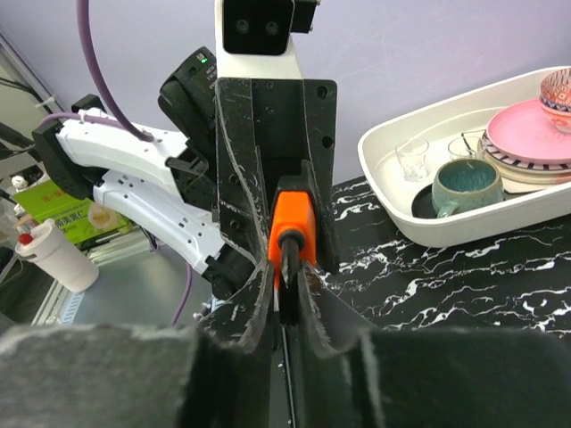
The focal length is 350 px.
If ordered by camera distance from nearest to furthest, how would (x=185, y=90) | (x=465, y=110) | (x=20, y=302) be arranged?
(x=185, y=90) → (x=465, y=110) → (x=20, y=302)

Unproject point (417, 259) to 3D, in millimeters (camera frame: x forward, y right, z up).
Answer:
(576, 212, -68)

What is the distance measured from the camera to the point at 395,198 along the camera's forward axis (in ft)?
2.242

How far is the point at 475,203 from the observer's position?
0.521 m

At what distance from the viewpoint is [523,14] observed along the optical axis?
64.7 cm

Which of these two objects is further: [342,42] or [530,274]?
[342,42]

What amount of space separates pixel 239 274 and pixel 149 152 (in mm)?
216

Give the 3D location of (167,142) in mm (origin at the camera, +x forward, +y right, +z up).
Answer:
(388, -136, 84)

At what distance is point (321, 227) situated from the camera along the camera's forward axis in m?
0.178

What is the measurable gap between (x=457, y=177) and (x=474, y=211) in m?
0.101

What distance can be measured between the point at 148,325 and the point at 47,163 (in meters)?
0.351

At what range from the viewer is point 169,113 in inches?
12.32

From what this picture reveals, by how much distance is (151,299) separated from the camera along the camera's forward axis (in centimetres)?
71.5

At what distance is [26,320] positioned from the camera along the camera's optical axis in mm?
2016

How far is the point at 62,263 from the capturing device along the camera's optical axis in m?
0.750

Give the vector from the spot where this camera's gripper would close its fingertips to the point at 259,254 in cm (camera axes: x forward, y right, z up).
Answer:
(3.9, -1.4, 0.0)

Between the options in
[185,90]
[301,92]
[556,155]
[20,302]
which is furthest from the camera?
[20,302]

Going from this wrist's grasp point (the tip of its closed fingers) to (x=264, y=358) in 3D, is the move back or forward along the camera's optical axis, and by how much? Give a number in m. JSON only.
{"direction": "back", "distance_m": 0.059}

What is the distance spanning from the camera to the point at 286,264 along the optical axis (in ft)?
0.435

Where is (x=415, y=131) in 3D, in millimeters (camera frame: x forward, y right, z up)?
(744, 270, 185)

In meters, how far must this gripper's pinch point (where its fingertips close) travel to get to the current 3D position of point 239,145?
0.082

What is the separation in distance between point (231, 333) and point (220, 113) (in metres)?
0.153

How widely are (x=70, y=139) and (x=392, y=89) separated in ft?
1.916

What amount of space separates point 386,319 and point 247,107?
41.7cm

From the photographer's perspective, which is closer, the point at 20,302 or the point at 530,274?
the point at 530,274

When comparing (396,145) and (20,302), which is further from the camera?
(20,302)

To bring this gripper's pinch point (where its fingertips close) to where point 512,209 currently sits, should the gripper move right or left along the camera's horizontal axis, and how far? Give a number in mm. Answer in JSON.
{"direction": "right", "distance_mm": 322}
